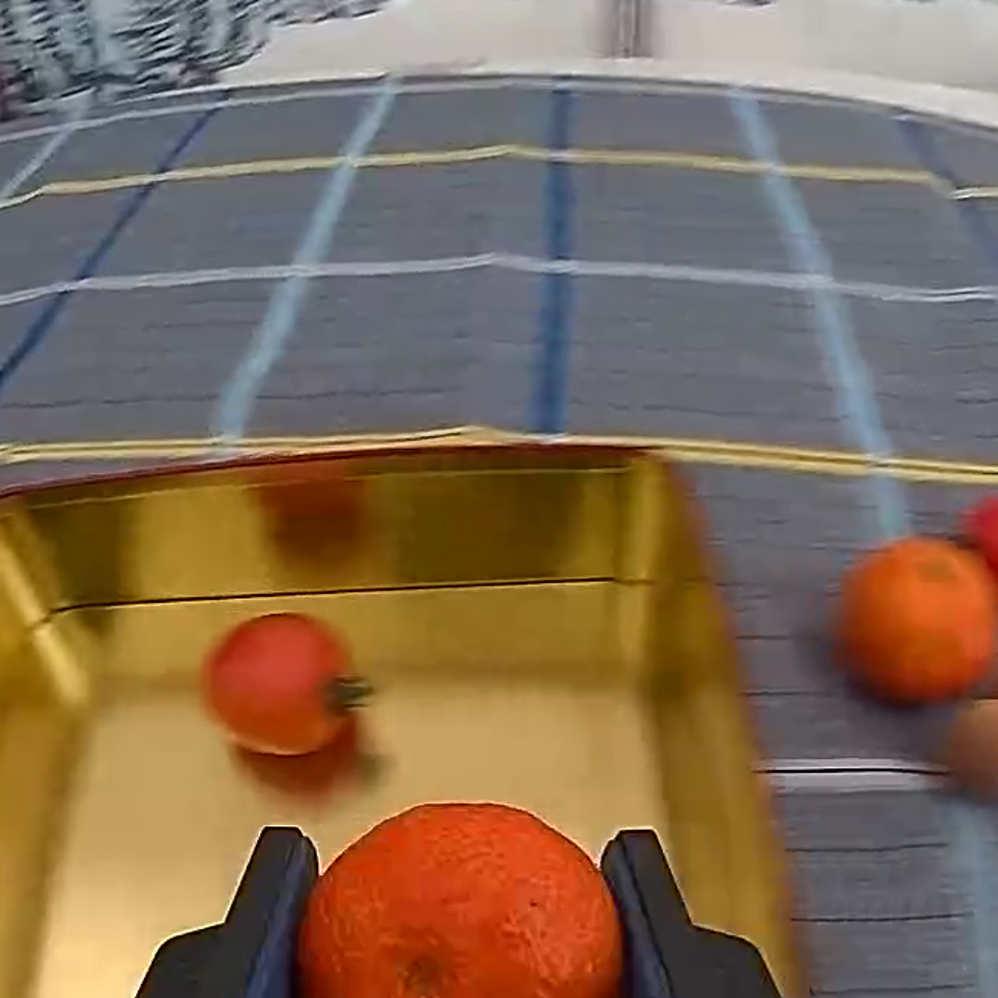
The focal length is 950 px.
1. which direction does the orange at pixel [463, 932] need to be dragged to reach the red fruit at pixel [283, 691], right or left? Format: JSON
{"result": "left"}
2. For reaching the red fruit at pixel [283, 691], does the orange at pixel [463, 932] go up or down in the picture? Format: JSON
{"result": "up"}
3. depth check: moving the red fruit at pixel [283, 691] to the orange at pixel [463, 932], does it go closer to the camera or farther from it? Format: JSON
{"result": "closer"}
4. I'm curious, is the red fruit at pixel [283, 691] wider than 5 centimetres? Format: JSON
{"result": false}
